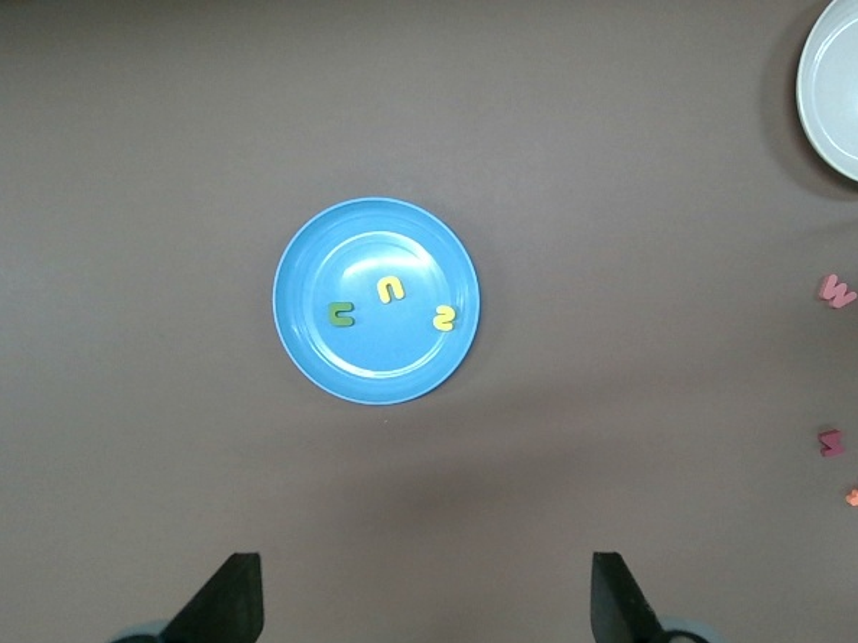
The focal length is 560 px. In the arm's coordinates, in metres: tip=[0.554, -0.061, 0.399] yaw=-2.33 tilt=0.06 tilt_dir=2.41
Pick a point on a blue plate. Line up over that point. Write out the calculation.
Blue plate: at (377, 285)
Where the gripper would land: (452, 359)
Gap right in the picture ≈ -0.072 m
Gap up in the picture ≈ 0.073 m
Picture right, in the arm's axes = (cos(yaw), sin(yaw)) = (cos(-2.33), sin(-2.33)) = (-0.688, -0.725)
Picture up, in the arm's axes = (-sin(yaw), cos(yaw)) = (0.725, -0.688)
Move = gap right × picture right + gap up × picture up = -0.072 × (-0.688, -0.725) + 0.073 × (0.725, -0.688) = (0.102, 0.002) m
Goal = tip + move = (0.554, -0.061) + (0.102, 0.002) = (0.656, -0.059) m
Length of the move = √(0.102² + 0.002²) = 0.102 m
Lined up before moving (within 0.02 m)? 0.102 ≥ 0.02, so no
